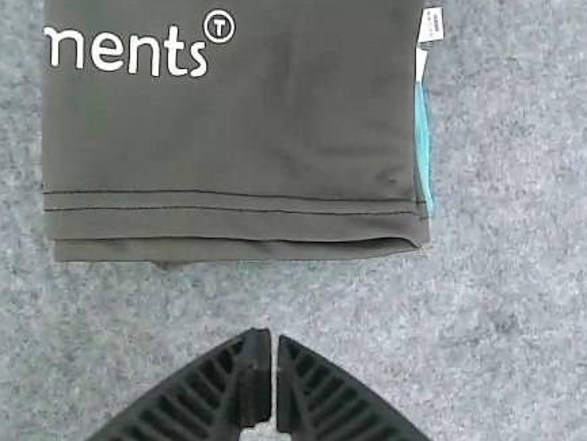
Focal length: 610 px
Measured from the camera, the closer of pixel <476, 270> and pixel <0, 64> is pixel <0, 64>.
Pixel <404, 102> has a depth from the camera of 254 millimeters.
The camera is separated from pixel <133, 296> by 276 millimeters.
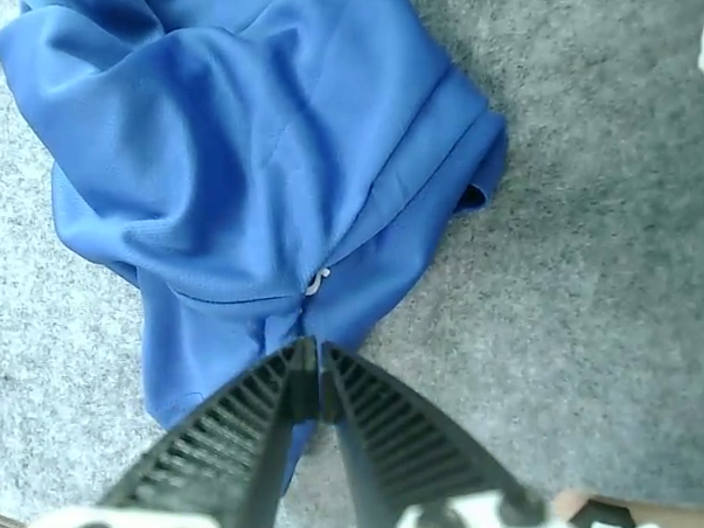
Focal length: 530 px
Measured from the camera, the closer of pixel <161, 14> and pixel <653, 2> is pixel <653, 2>.
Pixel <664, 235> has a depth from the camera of 182 millimeters.
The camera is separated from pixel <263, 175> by 178 millimeters.
